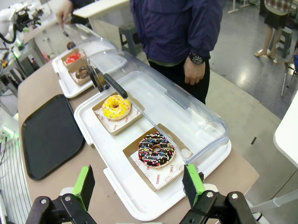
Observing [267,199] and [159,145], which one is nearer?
[159,145]

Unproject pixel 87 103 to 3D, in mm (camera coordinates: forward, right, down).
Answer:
(570, -207, -49)

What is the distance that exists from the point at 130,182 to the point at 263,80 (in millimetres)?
1693

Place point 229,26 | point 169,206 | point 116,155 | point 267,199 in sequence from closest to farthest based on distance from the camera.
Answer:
1. point 169,206
2. point 116,155
3. point 267,199
4. point 229,26

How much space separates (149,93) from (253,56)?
71.05 inches

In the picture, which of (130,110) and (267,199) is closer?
(130,110)

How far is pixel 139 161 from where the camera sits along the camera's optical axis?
1.394ft

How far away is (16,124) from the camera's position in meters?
1.018

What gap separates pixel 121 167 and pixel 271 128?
4.211 ft

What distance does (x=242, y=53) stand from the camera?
176.6 centimetres

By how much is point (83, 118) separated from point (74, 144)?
0.091m

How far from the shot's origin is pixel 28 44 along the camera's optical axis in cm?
129.4

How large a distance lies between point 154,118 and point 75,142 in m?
0.271

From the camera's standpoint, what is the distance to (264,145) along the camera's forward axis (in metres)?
1.078

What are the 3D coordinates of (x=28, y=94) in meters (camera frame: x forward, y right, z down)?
(0.784, -0.657, -0.127)

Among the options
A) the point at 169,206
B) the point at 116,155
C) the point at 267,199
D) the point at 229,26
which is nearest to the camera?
the point at 169,206

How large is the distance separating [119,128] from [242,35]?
2.437m

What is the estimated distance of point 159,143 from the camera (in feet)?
1.389

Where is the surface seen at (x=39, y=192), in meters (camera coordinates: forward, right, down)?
(0.451, -0.359, 0.253)

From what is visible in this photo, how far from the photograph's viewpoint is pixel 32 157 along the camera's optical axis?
0.526 meters

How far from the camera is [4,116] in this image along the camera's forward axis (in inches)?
37.26

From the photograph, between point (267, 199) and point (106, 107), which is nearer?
point (106, 107)

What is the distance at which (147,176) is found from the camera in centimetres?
40.0
